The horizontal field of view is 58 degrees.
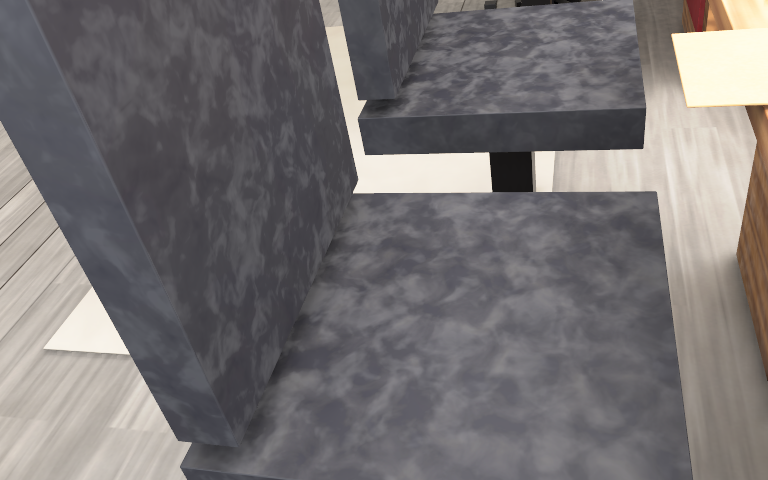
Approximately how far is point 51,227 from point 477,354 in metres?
1.827

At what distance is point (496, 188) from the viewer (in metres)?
1.557

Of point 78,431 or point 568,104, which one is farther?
point 78,431

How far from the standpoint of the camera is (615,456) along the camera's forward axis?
65.5 cm

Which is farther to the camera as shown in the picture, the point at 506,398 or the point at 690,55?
the point at 690,55

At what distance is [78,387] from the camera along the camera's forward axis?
5.271ft

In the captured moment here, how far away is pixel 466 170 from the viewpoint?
6.726ft

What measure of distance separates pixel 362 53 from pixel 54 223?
56.83 inches

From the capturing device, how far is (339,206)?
0.973m

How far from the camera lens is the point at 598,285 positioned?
83.8 cm

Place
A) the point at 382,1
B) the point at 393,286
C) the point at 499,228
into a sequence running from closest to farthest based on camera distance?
1. the point at 393,286
2. the point at 499,228
3. the point at 382,1

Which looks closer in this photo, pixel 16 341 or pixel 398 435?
pixel 398 435

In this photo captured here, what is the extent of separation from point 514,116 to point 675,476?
0.721 m

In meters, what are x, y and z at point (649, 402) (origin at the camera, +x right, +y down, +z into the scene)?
(0.265, 0.162, 0.696)

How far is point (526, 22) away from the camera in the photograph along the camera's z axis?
1.509 meters

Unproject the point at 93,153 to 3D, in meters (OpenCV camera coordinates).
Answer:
(-0.205, -0.061, 0.491)

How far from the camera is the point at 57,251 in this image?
6.814 ft

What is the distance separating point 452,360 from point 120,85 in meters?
0.455

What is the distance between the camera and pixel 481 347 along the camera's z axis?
2.591ft

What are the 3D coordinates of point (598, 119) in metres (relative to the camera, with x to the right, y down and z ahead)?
(0.362, -0.203, 1.178)

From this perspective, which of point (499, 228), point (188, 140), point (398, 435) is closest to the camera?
point (188, 140)

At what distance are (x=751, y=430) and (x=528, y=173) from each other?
25.63 inches

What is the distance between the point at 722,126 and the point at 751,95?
1485 mm
